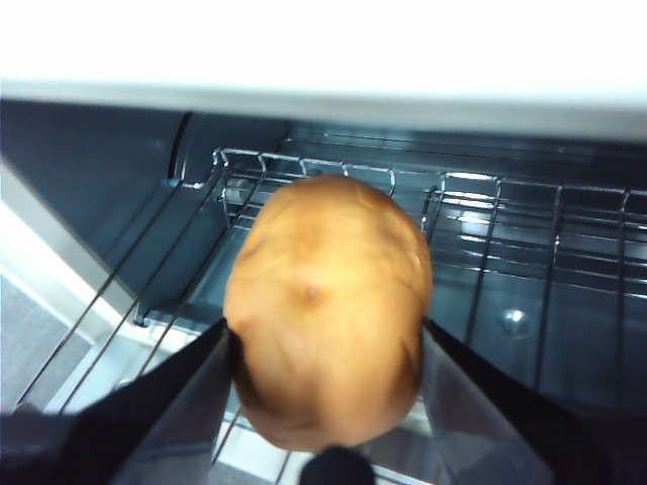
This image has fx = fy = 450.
I'd like to know the width of the potato at (329, 309). Answer in a sentence.
Answer:
The true width of the potato at (329, 309) is 5.3 centimetres.
